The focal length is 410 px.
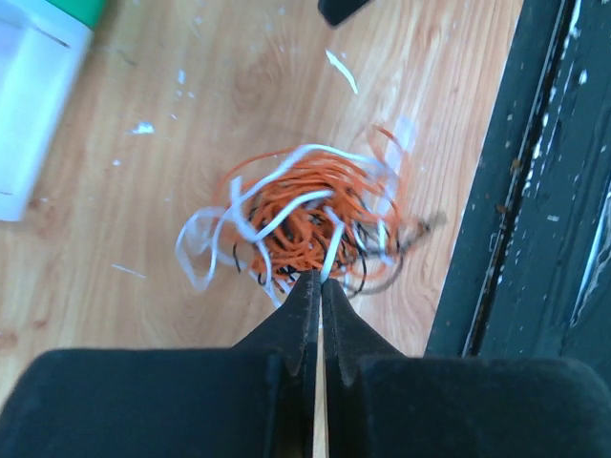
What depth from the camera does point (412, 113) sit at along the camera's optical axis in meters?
0.28

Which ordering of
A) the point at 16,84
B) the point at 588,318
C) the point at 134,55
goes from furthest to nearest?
1. the point at 588,318
2. the point at 134,55
3. the point at 16,84

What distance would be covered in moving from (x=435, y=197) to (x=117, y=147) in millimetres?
216

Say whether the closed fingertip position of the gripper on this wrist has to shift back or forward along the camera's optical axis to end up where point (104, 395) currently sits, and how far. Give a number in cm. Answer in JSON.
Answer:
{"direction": "back", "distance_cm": 11.6}

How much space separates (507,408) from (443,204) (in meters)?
0.27

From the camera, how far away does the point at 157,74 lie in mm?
272

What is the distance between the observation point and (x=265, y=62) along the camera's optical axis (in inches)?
10.87

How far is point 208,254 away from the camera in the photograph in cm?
27.9

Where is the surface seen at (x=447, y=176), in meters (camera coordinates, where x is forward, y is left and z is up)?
(0.287, -0.100, 0.037)

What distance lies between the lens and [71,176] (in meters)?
0.27

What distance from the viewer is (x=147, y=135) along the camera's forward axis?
0.27m

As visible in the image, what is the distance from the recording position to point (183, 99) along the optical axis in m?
0.27

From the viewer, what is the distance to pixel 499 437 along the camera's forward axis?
30mm

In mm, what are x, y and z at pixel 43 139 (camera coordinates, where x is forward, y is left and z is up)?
(241, 150, 51)

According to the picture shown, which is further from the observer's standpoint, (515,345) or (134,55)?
(515,345)

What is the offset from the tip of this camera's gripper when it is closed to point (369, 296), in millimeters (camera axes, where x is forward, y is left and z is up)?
(137, -39, -27)

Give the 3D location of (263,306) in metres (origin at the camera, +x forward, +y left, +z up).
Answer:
(0.282, 0.029, -0.053)

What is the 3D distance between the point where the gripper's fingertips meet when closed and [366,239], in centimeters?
13.3

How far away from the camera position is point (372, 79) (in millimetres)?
281

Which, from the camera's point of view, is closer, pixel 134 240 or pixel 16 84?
pixel 16 84

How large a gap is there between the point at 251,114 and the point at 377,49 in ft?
0.32

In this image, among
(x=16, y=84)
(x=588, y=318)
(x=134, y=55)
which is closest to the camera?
(x=16, y=84)

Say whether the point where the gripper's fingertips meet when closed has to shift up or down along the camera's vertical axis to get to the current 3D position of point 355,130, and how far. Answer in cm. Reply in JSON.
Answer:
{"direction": "up", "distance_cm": 8.8}

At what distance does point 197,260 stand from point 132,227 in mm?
47

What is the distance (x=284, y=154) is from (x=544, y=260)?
8.05 inches

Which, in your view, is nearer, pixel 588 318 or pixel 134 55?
pixel 134 55

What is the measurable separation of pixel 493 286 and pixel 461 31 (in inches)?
7.25
